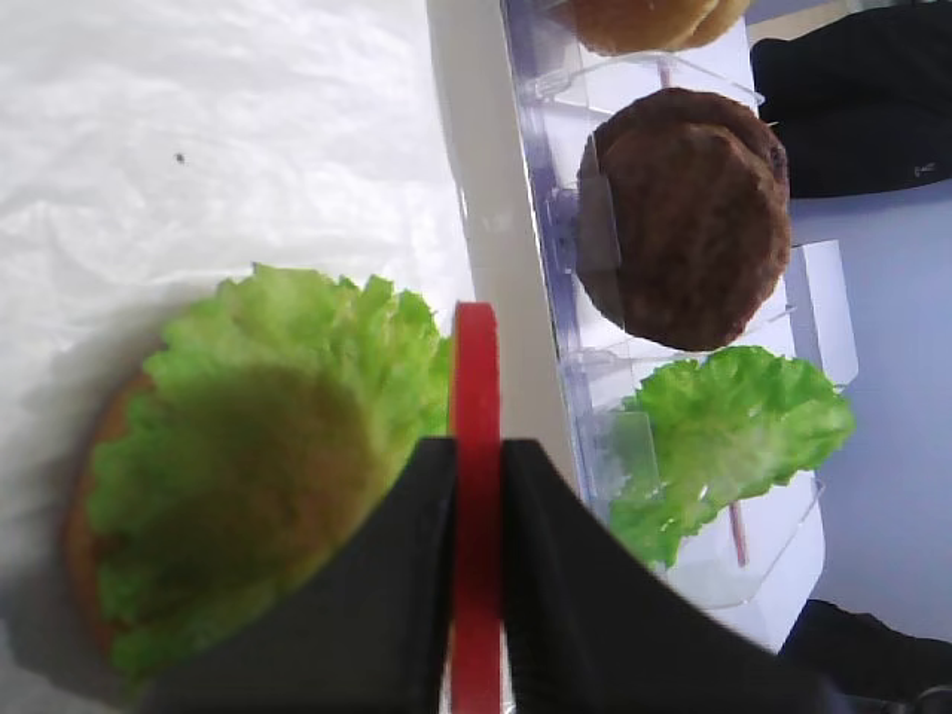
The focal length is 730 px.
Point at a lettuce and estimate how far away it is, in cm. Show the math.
Location: (253, 448)
Edge pixels: (96, 610), (392, 283)
Size in the image = sqrt((392 - 96)^2 + (610 - 283)^2) = 441 px
Physical size ≈ 9.8 cm
Distance from the camera = focal length * physical size / size in the image = 730 * 9.8 / 441 = 16.2 cm
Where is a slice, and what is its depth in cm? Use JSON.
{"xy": [476, 387], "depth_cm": 11.6}
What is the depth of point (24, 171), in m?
0.154
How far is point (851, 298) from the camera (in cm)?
163.3
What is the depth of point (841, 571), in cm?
175.9
